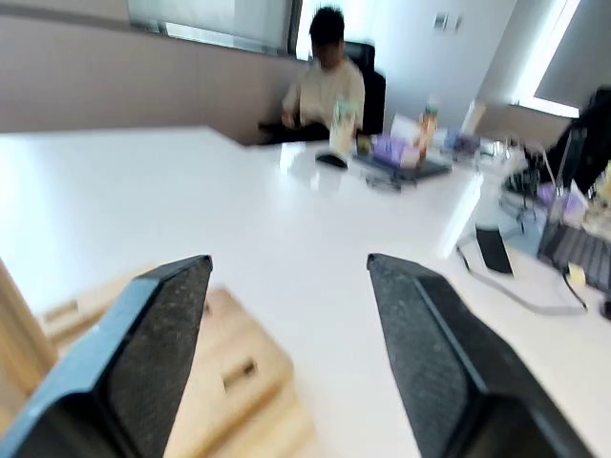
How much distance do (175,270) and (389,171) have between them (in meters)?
0.88

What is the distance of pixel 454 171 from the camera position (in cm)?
103.2

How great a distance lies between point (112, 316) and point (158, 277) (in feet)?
0.05

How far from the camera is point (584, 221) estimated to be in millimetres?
796

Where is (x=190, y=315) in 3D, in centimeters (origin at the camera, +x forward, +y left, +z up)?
(8.5, 3.2, -2.0)

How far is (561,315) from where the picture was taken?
0.45 meters

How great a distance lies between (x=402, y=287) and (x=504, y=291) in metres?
0.51

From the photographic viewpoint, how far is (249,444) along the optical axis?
0.688 feet

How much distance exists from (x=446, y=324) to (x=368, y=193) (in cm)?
71.7

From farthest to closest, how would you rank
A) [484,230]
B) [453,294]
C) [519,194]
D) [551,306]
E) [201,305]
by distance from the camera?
[519,194]
[484,230]
[551,306]
[201,305]
[453,294]

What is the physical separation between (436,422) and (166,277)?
0.236 ft

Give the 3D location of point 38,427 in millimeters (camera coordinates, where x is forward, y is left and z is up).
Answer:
(44, 40, -28)

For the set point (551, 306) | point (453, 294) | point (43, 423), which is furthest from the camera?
point (551, 306)

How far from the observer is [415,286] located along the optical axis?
2.79 inches

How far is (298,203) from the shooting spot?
62.0cm

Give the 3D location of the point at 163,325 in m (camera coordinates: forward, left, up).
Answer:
(0.069, 0.033, -0.019)

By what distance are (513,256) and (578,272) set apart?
10.9 cm

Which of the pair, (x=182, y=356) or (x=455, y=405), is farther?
(x=182, y=356)

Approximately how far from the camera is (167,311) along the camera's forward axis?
0.07 m

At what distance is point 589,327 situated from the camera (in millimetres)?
430

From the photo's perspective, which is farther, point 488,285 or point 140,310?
point 488,285

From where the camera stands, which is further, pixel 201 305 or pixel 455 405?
pixel 201 305

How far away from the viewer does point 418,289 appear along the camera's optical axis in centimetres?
7.0
